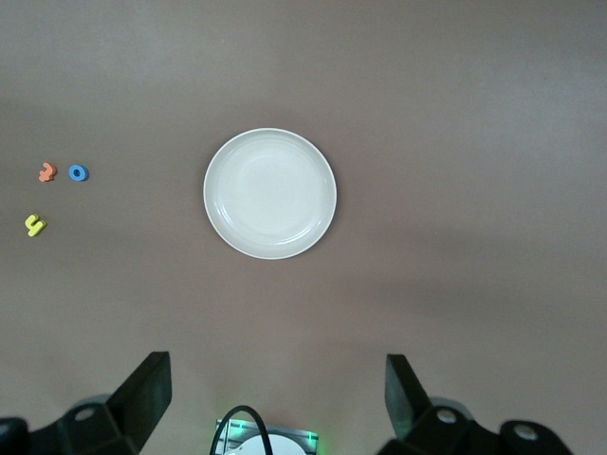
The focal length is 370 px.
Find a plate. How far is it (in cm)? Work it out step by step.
Position in the image: (270, 190)
Endpoints: (222, 146), (317, 240)
Apparent size = sqrt((317 - 222)^2 + (240 - 146)^2) = 134 px
True size: about 20.0 cm
Depth = focal length * true size / apparent size = 370 * 20.0 / 134 = 55.2 cm
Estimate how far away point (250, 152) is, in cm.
54.8
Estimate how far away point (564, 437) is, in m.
0.678
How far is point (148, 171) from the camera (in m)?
0.569
